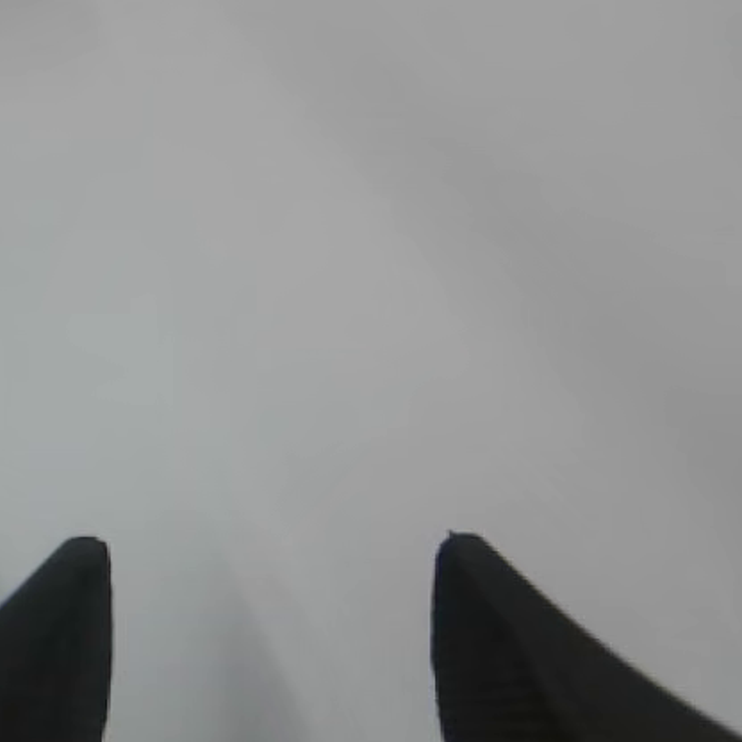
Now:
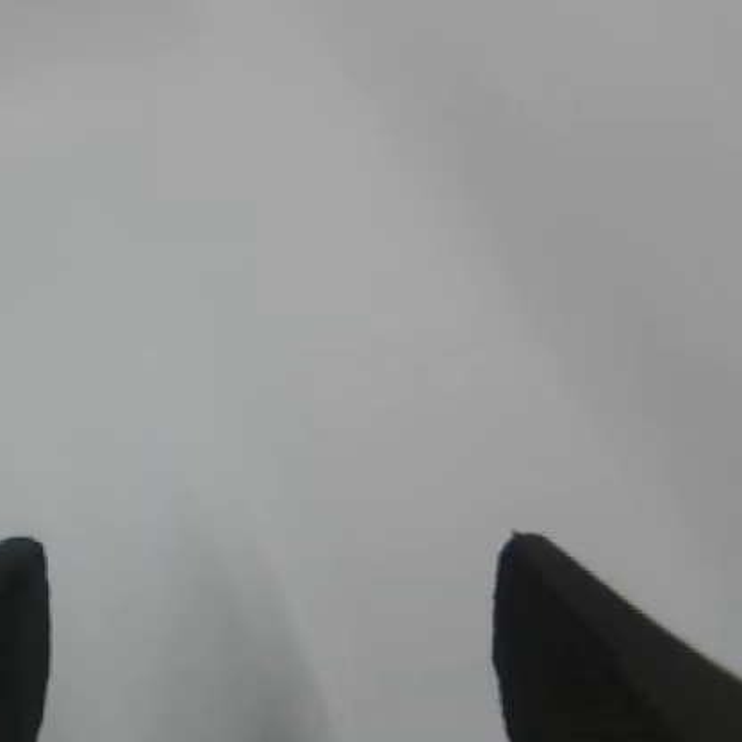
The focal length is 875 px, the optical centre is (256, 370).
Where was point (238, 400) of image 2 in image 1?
[161, 399]
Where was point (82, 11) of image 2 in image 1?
out of view
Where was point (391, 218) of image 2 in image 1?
[304, 199]
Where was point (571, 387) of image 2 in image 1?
[494, 347]
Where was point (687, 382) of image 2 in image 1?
[609, 327]
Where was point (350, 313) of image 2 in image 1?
[269, 298]
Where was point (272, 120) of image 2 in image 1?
[177, 115]
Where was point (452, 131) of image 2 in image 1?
[359, 105]
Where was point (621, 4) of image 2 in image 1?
out of view
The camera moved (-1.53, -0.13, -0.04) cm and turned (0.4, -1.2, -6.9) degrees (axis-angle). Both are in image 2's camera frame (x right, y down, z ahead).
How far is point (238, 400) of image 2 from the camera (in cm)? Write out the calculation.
In image 1: (161, 399)
Lens distortion: small
With the camera's turn undone = (161, 399) rotated by (-0.4, 1.2, 6.9) degrees = (176, 395)
Parallax in x = 176 - 238 = -62 px
Pixels from centre = 176 - 256 = -80 px
Depth = (focal length * move right - pixels from centre * move ahead) / parallax = (875 * (-1.53) - (-80) * (-0.04)) / (-62) = (-1338.75 - 3.2) / (-62) = -1341.95 / (-62) = 21.6 cm
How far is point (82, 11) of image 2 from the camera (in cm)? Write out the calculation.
In image 1: out of view, so can't triangulate
Estimated depth ~ 32.0 cm
